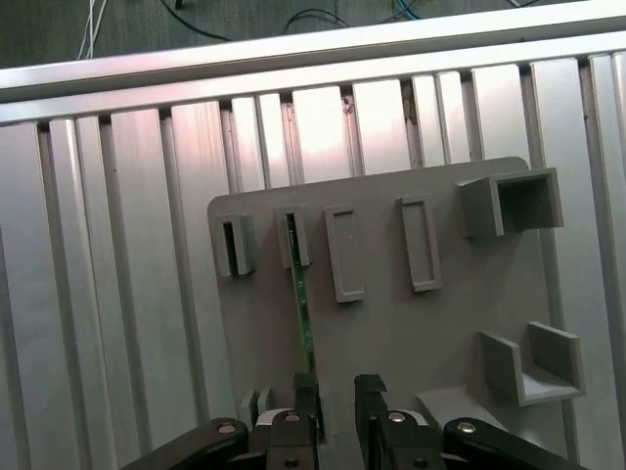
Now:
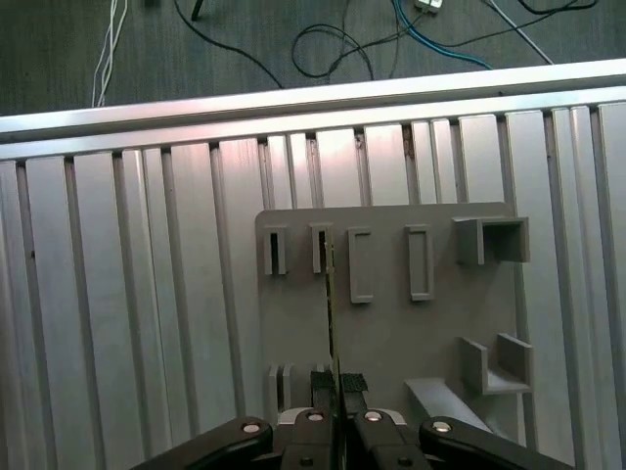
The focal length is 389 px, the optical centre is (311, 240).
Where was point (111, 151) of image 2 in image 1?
[35, 121]
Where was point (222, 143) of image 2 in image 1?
[175, 109]
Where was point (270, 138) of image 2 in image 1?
[235, 101]
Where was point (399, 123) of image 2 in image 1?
[397, 79]
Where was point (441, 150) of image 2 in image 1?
[450, 111]
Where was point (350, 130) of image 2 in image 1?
[335, 89]
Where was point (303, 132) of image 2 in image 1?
[276, 93]
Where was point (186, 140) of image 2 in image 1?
[129, 106]
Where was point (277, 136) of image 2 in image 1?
[243, 98]
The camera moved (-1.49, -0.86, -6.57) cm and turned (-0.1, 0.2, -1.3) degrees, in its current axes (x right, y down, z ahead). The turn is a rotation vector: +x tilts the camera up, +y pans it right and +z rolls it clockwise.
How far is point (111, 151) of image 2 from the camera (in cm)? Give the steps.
Match in image 1: (35, 121)
Lens distortion: small
Without the rotation = (35, 121) rotated by (0.1, -0.2, 1.3) degrees = (36, 114)
Parallax in x = 36 − 111 = -75 px
Pixels from centre = 36 − 311 = -275 px
Depth = (focal length × move right − pixels from centre × move ahead) ÷ parallax = (389 × (-1.49) − (-275) × (-6.57)) ÷ (-75) = (-579.61 − 1806.75) ÷ (-75) = -2386.36 ÷ (-75) = 31.8 cm
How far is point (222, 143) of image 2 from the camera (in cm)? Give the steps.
Match in image 1: (175, 109)
Lens distortion: small
Without the rotation = (175, 109) rotated by (0.1, -0.2, 1.3) degrees = (176, 105)
Parallax in x = 176 − 222 = -46 px
Pixels from centre = 176 − 311 = -135 px
Depth = (focal length × move right − pixels from centre × move ahead) ÷ parallax = (389 × (-1.49) − (-135) × (-6.57)) ÷ (-46) = (-579.61 − 886.95) ÷ (-46) = -1466.56 ÷ (-46) = 31.9 cm
